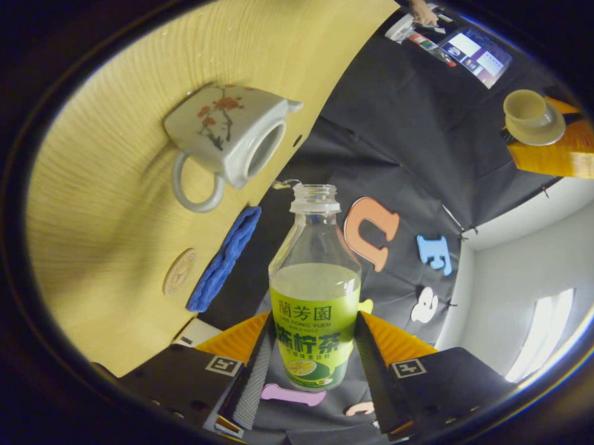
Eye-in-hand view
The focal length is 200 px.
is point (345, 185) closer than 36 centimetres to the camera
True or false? False.
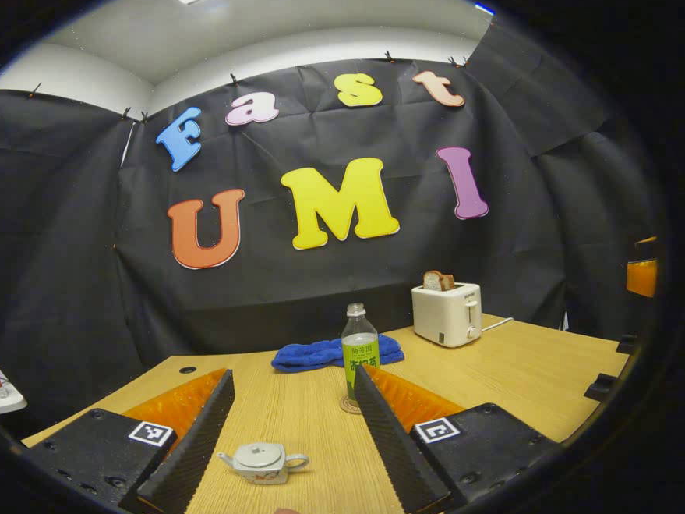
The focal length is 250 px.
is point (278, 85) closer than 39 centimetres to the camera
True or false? False.
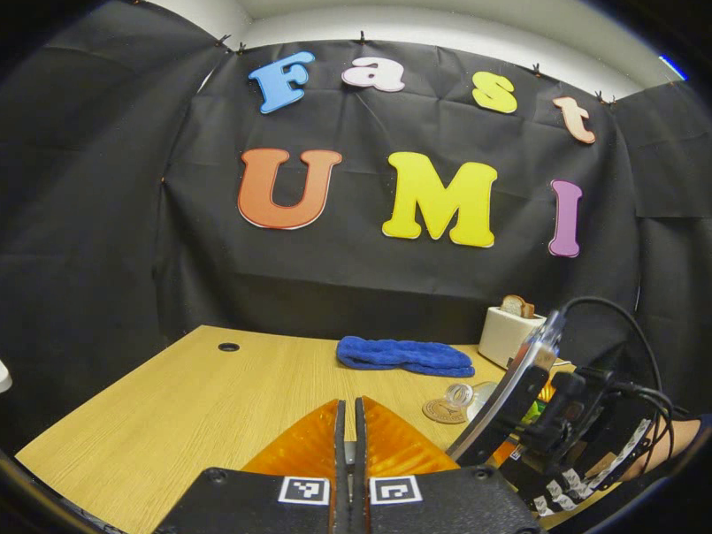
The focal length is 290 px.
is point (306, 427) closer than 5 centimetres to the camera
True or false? False.
